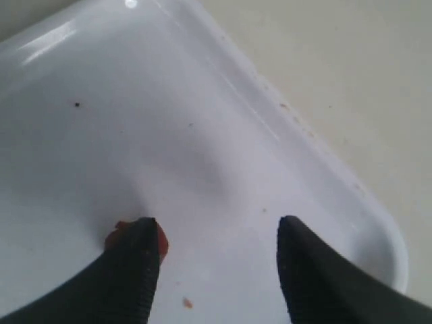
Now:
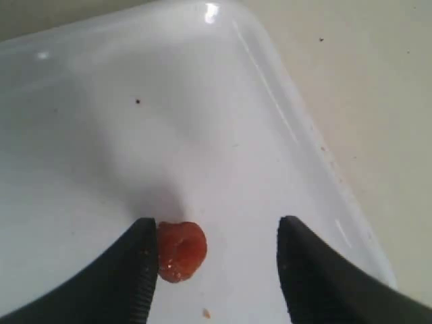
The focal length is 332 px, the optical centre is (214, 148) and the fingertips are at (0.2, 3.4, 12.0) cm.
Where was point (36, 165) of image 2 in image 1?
out of view
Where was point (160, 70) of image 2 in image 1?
[94, 69]
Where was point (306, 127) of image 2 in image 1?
[261, 88]
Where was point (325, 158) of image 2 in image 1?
[288, 115]
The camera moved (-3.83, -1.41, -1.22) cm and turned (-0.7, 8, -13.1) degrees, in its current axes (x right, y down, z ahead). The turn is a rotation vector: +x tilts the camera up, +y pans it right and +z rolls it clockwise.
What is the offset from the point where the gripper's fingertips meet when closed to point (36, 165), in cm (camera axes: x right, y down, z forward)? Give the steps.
Match in image 1: out of view, so can't triangulate
Depth by eye ≈ 13.9 cm
Right of the camera = (x − centre x) × depth / focal length = (36 − 214) × 13.9 / 332 = -7.5 cm
Down from the camera = (y − centre y) × depth / focal length = (165 − 148) × 13.9 / 332 = 0.7 cm
From the fingertips = (right, down, depth) − fingertips = (-7.5, 0.7, 13.9) − (0.2, 3.4, 12.0) = (-7.7, -2.7, 1.9) cm
Between the fingers? no
